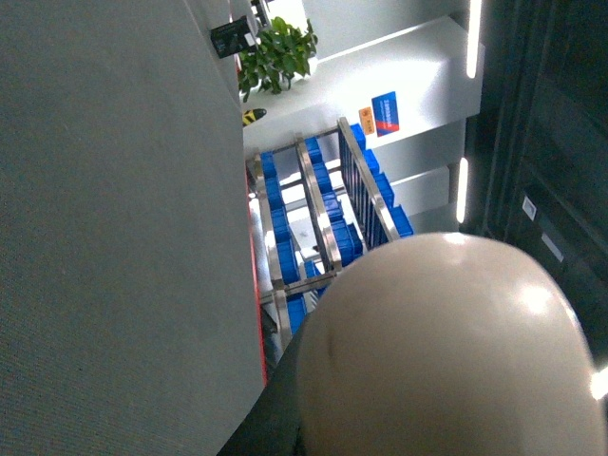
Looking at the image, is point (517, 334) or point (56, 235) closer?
point (517, 334)

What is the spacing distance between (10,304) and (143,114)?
378 mm

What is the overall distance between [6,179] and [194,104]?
1.982 ft

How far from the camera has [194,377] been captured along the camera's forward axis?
0.451m

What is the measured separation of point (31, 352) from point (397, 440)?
0.271 m

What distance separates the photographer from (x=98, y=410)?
288 millimetres

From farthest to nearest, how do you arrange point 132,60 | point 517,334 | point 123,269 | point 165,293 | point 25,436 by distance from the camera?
1. point 132,60
2. point 165,293
3. point 123,269
4. point 25,436
5. point 517,334

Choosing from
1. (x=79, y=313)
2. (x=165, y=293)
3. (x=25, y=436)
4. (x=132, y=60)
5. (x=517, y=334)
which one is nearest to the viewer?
(x=517, y=334)

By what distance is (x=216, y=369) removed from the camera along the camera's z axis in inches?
20.48

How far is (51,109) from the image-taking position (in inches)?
13.63

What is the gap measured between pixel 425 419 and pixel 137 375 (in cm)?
34.5

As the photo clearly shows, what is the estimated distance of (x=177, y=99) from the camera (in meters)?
0.715

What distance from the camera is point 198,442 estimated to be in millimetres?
414

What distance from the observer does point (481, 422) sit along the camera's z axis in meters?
0.067

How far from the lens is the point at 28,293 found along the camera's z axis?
0.259m

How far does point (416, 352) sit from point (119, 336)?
336 millimetres

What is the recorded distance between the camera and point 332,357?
81mm

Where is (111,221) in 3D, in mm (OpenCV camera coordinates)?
(-204, -15, 384)

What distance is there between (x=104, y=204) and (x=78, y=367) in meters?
0.166

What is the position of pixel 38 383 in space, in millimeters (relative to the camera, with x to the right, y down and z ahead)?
(-179, 96, 246)

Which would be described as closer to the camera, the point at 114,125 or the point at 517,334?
the point at 517,334

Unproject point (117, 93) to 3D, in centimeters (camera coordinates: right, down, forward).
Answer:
(-25.2, -18.4, 48.6)

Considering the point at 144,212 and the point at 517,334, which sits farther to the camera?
the point at 144,212
